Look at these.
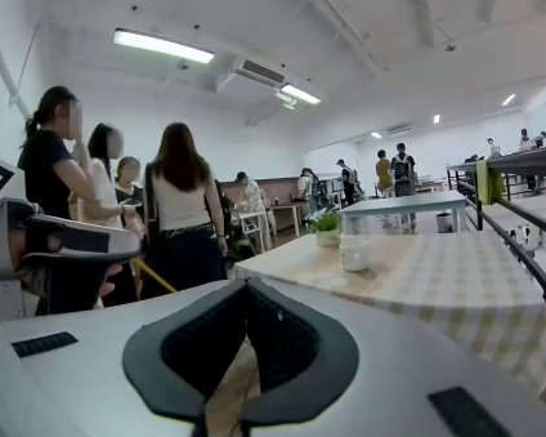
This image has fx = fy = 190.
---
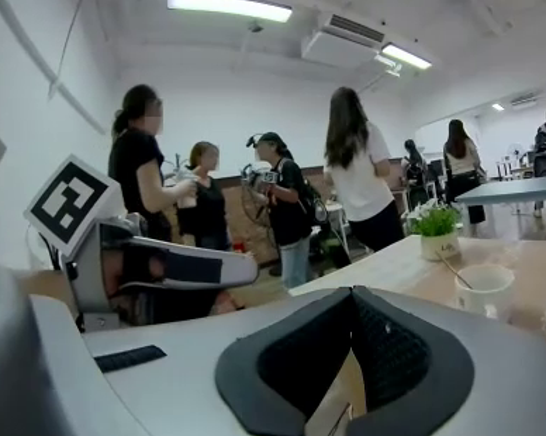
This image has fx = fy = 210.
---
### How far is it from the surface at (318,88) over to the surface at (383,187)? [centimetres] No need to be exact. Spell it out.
three hundred one centimetres

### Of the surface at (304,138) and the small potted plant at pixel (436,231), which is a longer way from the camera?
the surface at (304,138)

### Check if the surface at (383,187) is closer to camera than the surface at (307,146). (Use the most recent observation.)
yes

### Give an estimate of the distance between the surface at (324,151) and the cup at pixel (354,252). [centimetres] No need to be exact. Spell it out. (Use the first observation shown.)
five hundred thirty-nine centimetres

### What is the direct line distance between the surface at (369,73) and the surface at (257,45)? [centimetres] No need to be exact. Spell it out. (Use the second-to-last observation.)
two hundred eighty-seven centimetres

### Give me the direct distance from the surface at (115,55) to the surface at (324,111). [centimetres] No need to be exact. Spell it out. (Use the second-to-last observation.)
four hundred seventy-two centimetres

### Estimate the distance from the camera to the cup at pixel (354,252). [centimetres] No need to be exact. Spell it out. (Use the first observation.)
sixty-one centimetres

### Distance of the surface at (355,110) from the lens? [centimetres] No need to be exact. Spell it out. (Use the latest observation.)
one hundred four centimetres

